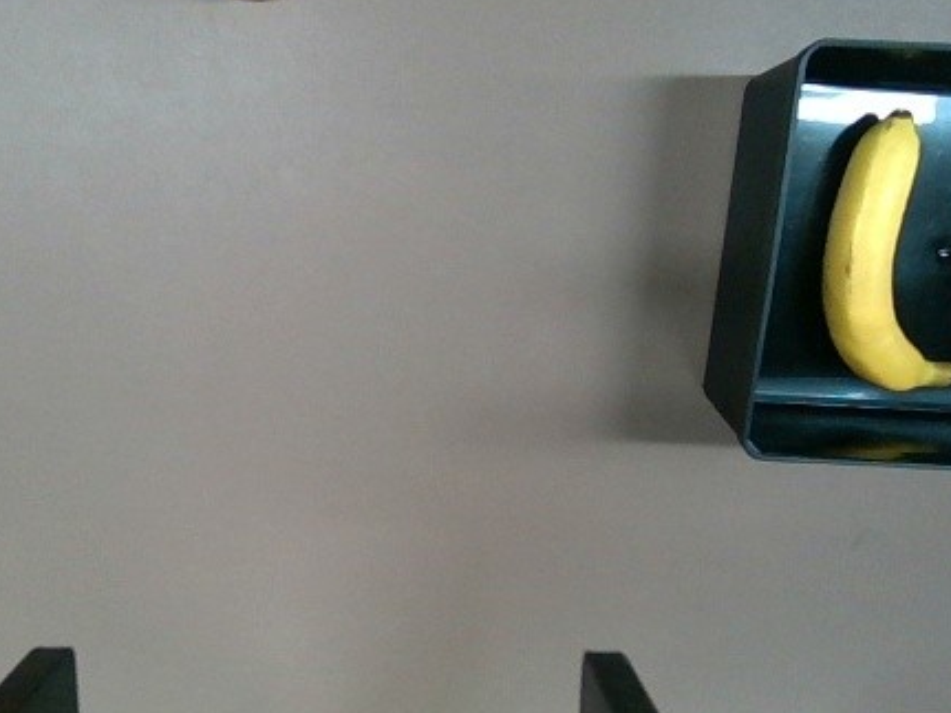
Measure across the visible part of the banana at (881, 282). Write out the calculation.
Real size ≈ 16.7 cm
Opposite edges: (858, 142), (900, 390)
Size in the image = sqrt((900 - 858)^2 + (390 - 142)^2) = 252 px
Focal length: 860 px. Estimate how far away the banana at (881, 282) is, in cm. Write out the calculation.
Depth = focal length * real size / size in the image = 860 * 16.7 / 252 = 57.0 cm
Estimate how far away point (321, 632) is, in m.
0.670
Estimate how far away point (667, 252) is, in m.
0.593
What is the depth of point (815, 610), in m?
0.652
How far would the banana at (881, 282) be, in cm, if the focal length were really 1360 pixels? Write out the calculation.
Depth = focal length * real size / size in the image = 1360 * 16.7 / 252 = 90.1 cm
